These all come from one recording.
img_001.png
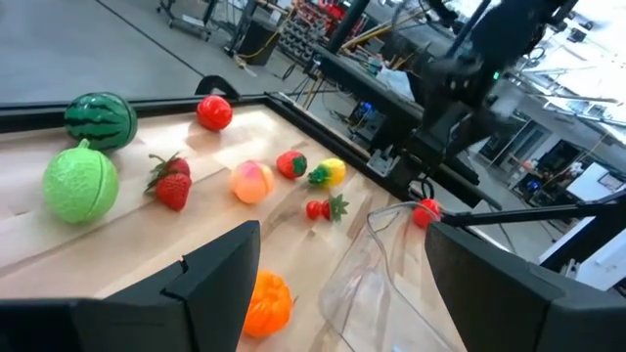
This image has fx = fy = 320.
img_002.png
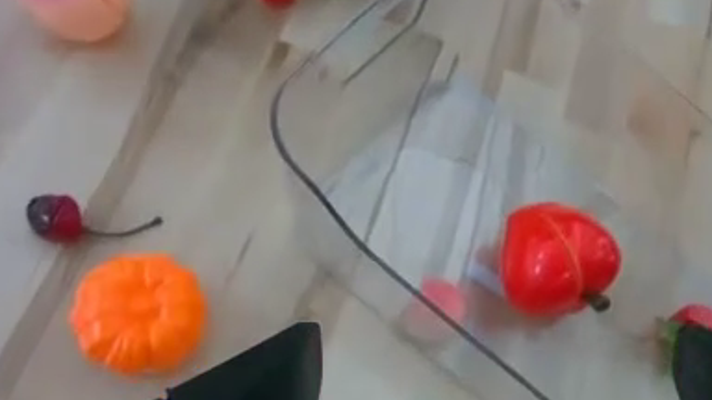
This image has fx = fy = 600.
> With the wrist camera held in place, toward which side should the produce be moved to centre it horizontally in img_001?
right
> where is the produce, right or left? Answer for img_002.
right
